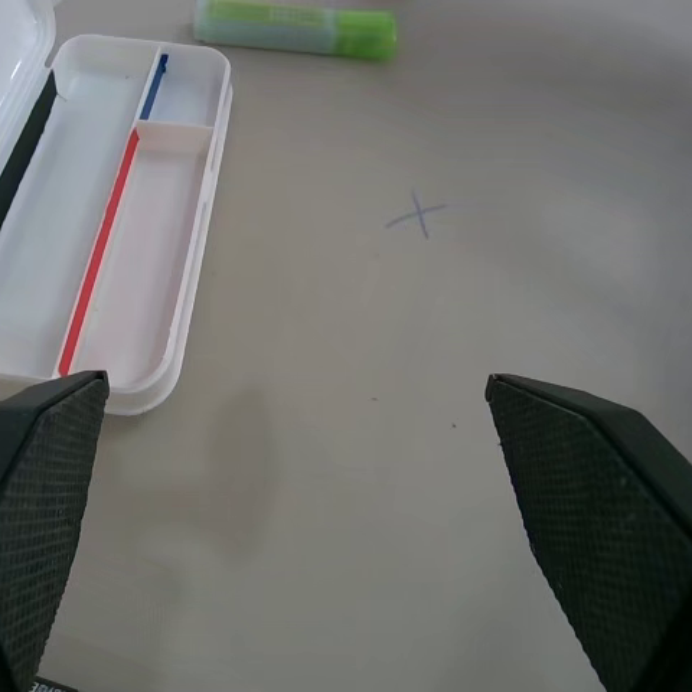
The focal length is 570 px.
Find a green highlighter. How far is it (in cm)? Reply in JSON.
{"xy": [361, 35], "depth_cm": 28.8}
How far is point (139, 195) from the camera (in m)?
0.232
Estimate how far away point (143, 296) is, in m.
0.210
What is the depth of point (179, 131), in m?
0.238
